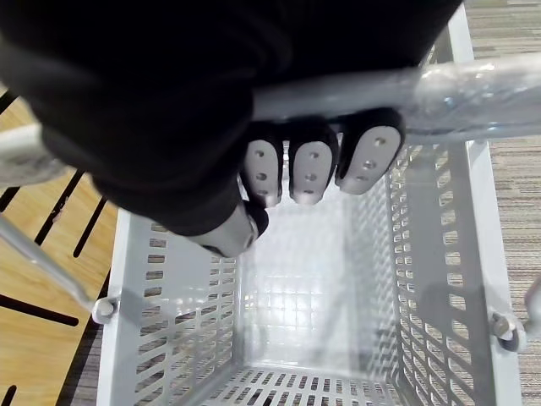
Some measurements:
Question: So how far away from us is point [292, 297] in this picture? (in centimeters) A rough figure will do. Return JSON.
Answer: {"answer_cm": 34}

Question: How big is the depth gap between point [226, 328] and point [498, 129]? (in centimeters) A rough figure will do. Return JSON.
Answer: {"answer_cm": 26}

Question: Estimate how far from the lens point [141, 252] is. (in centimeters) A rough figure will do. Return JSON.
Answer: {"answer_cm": 20}

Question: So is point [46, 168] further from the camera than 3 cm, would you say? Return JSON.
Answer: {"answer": true}

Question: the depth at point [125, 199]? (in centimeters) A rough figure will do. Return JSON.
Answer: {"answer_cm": 6}

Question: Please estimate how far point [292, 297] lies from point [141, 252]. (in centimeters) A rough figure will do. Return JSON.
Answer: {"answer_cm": 21}

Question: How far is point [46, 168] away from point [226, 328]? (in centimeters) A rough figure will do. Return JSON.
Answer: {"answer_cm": 30}

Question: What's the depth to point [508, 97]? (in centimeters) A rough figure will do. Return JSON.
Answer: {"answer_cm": 6}

